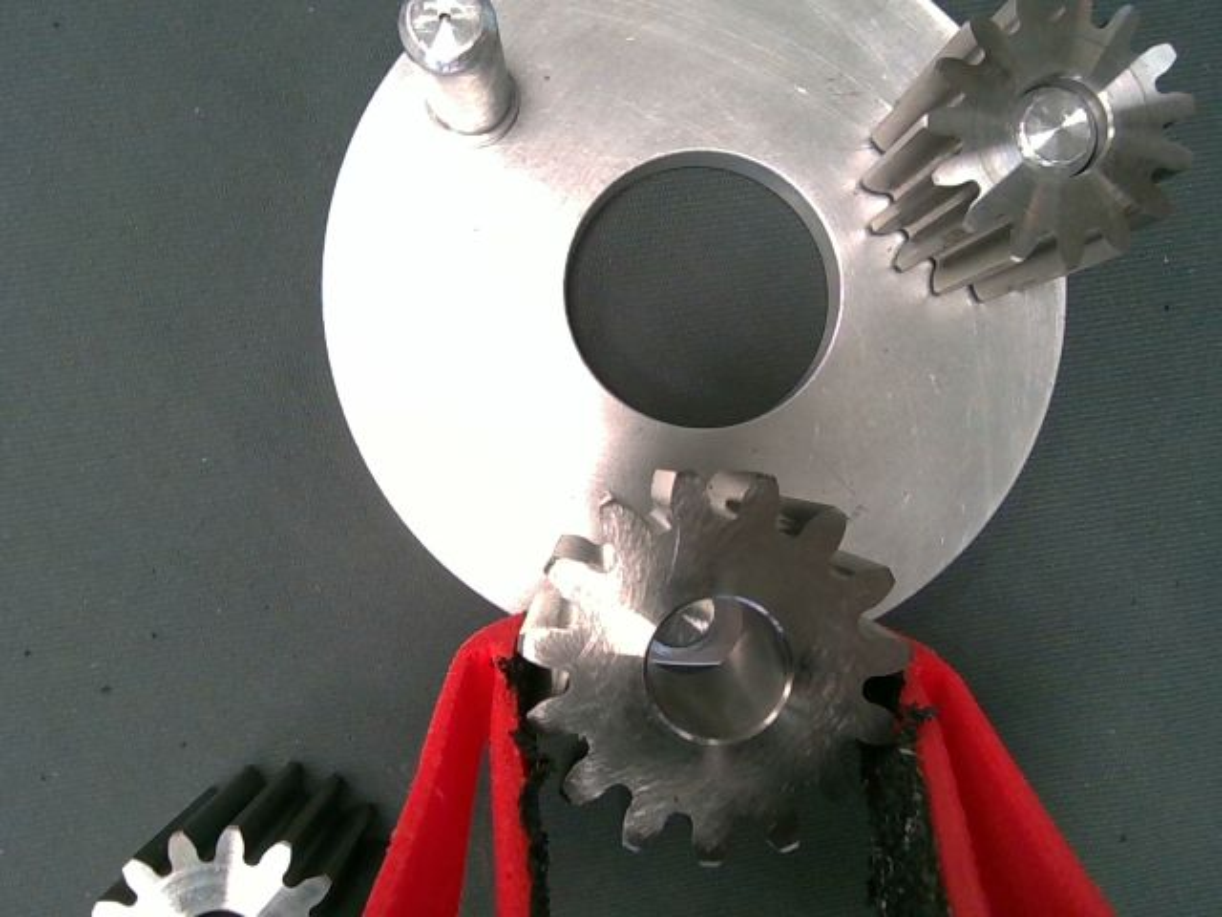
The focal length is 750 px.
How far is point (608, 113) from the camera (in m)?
0.131
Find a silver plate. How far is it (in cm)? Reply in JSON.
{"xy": [480, 381], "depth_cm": 13.2}
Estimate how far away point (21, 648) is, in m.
0.135
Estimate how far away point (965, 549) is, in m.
0.145
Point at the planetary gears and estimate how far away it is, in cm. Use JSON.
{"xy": [711, 688], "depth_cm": 8.2}
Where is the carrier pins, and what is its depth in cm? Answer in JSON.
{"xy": [455, 56], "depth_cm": 10.5}
